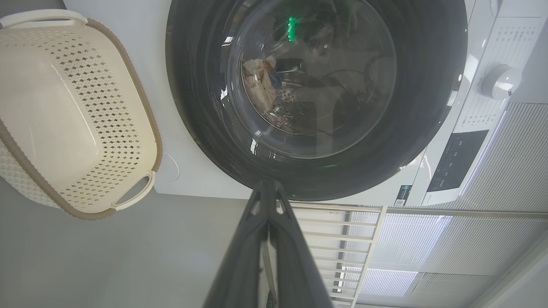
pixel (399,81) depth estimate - 330 millimetres
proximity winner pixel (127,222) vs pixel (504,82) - pixel (504,82)
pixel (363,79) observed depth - 362 millimetres
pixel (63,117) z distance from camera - 377 millimetres
